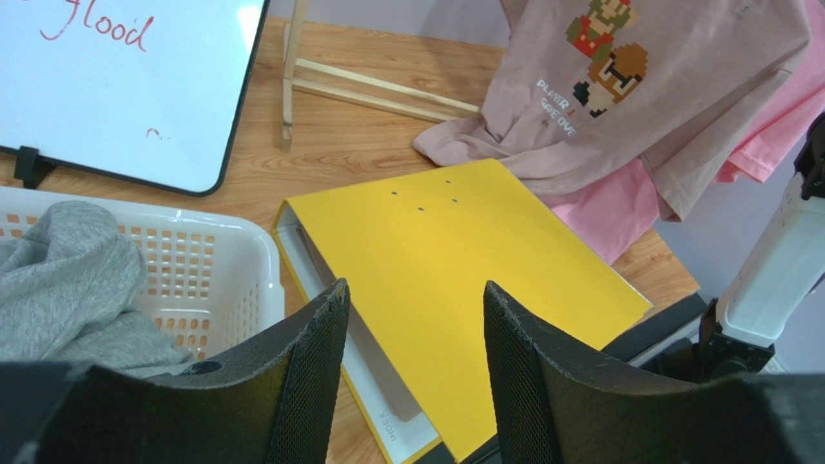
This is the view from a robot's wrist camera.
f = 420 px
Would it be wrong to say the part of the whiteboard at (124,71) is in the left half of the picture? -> no
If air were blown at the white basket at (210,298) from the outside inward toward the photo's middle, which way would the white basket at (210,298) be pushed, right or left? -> right
